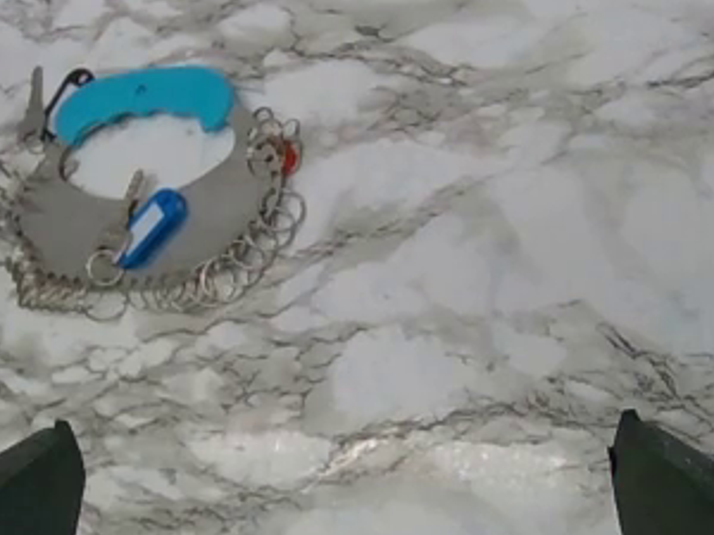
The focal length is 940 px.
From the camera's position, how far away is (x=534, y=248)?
0.401 metres

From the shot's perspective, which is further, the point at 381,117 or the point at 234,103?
the point at 234,103

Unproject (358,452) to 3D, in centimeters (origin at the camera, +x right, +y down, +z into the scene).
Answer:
(0.1, 8.2, 40.8)

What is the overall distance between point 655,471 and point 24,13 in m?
0.550

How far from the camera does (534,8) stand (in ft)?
1.429

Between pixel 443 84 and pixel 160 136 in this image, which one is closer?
pixel 443 84

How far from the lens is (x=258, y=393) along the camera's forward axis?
0.438 meters

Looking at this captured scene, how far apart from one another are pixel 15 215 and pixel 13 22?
0.433ft

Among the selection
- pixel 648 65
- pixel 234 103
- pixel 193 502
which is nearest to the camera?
pixel 648 65

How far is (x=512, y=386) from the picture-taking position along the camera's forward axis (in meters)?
0.388

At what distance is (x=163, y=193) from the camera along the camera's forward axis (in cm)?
48.4

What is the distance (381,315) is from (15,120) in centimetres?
27.6

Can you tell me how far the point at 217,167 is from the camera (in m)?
0.481

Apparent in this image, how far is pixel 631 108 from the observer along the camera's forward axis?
0.401m

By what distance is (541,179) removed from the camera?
0.409 meters

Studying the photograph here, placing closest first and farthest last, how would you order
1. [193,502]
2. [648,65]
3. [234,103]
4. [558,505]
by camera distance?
[558,505], [648,65], [193,502], [234,103]

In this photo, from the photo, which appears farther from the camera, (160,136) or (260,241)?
(160,136)

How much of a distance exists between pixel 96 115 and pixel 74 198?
4.8 cm

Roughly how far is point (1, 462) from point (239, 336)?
0.323 m

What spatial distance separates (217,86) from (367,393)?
0.184 metres

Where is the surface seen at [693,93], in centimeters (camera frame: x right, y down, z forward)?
(14.1, -7.3, 39.1)

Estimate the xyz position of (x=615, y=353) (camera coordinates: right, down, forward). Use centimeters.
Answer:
(10.4, 3.5, 37.4)

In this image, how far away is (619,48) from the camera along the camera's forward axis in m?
0.411
